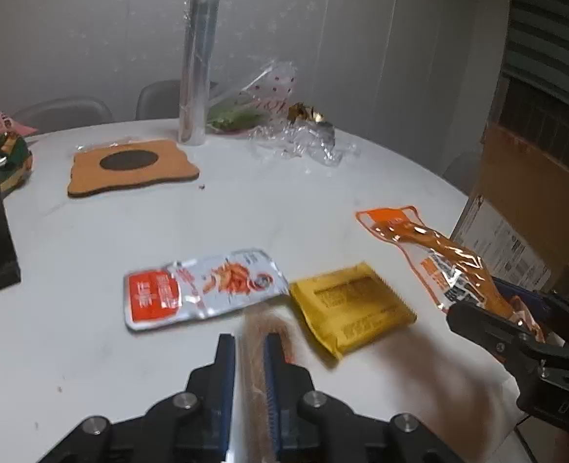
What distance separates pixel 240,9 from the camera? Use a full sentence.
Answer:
Pixel 240,9 has a depth from the camera of 0.918 m.
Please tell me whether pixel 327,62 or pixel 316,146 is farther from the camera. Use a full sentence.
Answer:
Ranking pixel 327,62 and pixel 316,146 by depth, the farther comes out as pixel 327,62.
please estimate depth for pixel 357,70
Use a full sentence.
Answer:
Pixel 357,70 sits 1.291 m from the camera.
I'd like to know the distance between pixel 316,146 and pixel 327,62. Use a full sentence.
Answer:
The 3D distance between pixel 316,146 and pixel 327,62 comes to 0.894 m.
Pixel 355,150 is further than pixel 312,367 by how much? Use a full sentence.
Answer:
In this image, pixel 355,150 is behind pixel 312,367 by roughly 0.481 m.
